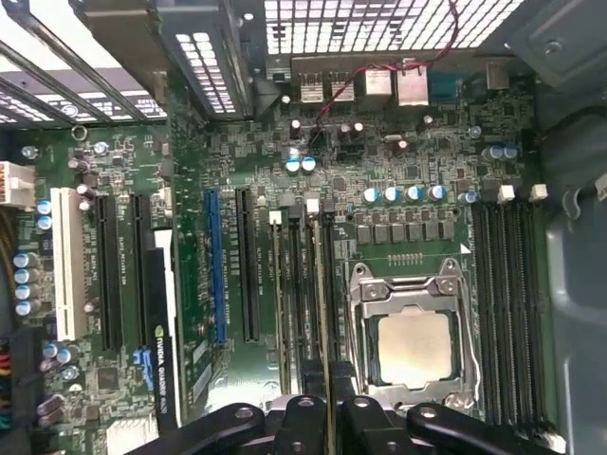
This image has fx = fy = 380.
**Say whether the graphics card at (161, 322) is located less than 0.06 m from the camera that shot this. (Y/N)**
N.

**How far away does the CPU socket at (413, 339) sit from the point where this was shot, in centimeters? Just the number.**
22.2

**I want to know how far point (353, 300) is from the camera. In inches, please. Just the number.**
8.9

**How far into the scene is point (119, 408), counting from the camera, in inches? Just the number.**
8.7

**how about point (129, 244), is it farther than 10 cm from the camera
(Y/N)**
Y.

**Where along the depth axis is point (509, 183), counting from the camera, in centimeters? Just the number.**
23.2

